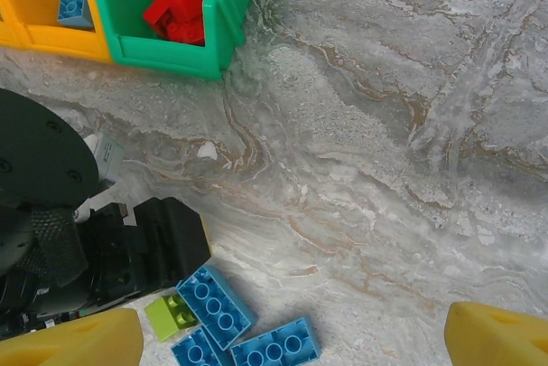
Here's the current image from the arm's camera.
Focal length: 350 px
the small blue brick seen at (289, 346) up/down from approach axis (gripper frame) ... down: 15 cm
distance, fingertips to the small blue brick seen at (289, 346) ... 20 cm
